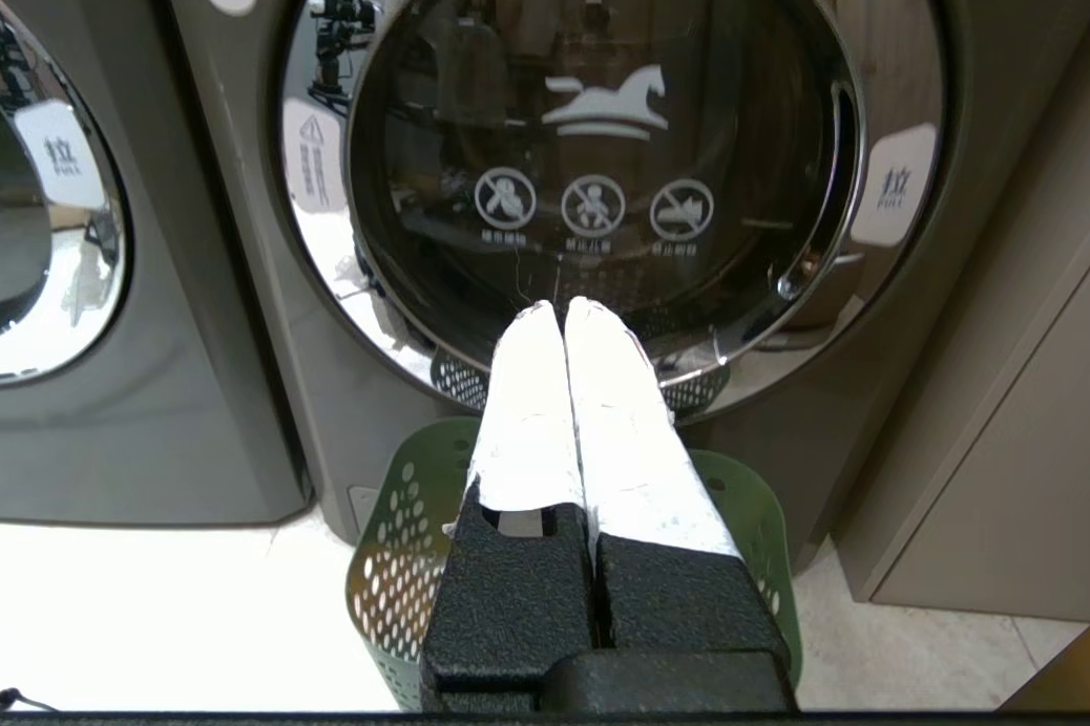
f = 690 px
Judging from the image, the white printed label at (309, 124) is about 0.091 m long.
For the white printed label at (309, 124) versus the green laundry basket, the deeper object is the green laundry basket.
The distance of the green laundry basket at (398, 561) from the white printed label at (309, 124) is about 0.437 m.
